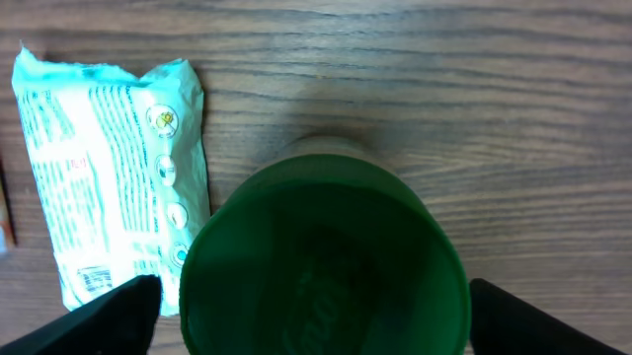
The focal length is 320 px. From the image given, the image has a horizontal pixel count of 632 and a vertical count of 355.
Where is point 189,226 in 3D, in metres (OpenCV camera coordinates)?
(-0.051, 0.021, 0.131)

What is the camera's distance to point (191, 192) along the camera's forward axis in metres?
0.134

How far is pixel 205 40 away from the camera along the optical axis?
0.139m

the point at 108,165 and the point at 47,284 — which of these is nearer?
the point at 108,165

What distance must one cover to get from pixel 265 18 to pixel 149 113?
0.063 meters

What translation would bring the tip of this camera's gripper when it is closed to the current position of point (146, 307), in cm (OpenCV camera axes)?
(-4.6, 0.2, -0.6)

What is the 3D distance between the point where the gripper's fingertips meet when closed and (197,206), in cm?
6.9

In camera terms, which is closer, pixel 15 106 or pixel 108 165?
pixel 108 165

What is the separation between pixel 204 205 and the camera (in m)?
0.145

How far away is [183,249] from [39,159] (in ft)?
0.225

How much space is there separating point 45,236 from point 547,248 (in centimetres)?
25.0

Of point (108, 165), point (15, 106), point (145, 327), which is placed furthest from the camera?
point (15, 106)

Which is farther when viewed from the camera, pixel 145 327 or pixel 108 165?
pixel 108 165

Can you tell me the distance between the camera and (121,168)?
5.10 inches

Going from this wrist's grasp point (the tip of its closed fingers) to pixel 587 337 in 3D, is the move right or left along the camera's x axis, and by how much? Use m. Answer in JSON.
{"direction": "right", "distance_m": 0.052}

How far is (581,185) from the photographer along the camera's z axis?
0.144 meters

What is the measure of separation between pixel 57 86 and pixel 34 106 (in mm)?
15

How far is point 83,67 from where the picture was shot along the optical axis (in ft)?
0.404

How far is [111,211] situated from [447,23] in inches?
6.40

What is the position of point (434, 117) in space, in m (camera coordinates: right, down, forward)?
(0.053, -0.026, 0.141)

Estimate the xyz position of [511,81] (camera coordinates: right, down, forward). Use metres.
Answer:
(0.085, -0.041, 0.136)

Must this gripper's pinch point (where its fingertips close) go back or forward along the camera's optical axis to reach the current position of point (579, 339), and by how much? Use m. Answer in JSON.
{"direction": "back", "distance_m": 0.035}

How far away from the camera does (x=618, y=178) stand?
142mm

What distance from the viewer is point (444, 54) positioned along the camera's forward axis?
0.445 ft

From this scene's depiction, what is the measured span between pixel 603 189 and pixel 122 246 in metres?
0.216

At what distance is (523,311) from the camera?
70 mm

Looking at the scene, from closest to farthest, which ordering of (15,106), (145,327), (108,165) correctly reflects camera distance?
(145,327), (108,165), (15,106)
